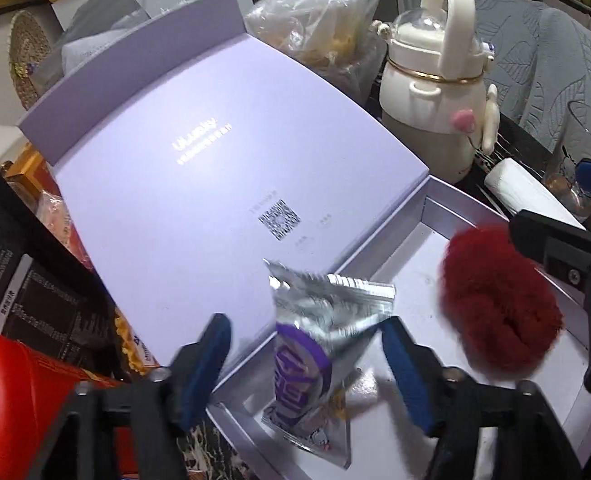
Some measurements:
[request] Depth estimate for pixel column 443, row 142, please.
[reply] 18.8 centimeters
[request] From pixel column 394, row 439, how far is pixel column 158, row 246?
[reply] 19.6 centimeters
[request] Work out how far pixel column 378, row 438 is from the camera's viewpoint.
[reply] 14.4 centimeters
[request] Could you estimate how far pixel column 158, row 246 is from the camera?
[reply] 15.5 centimeters
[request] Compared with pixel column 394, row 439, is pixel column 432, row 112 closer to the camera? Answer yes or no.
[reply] no
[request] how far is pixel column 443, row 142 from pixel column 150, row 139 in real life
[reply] 22.2 centimeters
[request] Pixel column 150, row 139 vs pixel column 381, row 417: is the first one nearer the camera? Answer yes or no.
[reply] no
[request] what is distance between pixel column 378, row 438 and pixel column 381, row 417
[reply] 1.5 centimeters
